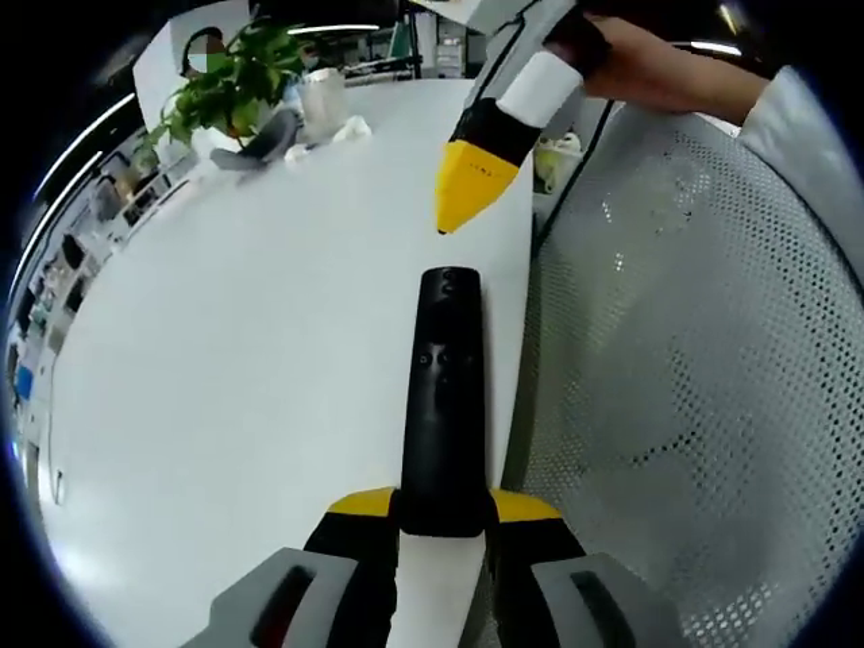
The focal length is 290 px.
Input: need width of the black remote control
Measure in metres.
Output: ~0.03 m.
Input: Estimate how far from the lens the black remote control is. Measure in metres.
Output: ~0.10 m.
